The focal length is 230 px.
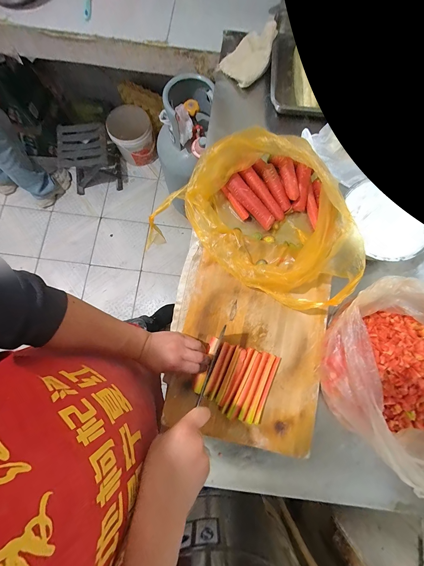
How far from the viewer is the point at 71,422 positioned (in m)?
0.248

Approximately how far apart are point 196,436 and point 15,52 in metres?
1.391

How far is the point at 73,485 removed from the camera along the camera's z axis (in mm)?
210

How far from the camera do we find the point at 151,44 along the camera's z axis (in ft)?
2.415

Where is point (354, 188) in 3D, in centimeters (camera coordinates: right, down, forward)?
(33.0, -21.9, 53.8)

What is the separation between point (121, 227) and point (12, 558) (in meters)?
1.445

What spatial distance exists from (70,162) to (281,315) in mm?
1452

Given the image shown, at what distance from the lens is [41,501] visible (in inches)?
7.10

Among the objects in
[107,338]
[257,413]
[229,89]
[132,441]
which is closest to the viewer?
[132,441]

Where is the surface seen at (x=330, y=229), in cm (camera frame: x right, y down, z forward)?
(26.6, -11.9, 51.9)

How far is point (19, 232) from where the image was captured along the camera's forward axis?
4.746ft

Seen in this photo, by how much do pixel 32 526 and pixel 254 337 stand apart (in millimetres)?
418

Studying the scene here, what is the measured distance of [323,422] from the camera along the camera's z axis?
19.95 inches

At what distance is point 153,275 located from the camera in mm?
1381

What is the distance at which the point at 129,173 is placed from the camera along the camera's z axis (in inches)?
58.77

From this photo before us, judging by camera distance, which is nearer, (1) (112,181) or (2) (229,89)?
(2) (229,89)

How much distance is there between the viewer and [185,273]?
0.568 m

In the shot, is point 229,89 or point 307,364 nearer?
point 307,364

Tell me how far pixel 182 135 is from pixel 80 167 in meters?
0.812

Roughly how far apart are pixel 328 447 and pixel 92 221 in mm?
1556

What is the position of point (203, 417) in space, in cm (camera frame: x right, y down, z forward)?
(-1.2, 20.0, 34.7)

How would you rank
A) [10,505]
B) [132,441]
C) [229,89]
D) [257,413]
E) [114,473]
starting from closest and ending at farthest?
[10,505], [114,473], [132,441], [257,413], [229,89]

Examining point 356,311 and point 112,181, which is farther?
point 112,181
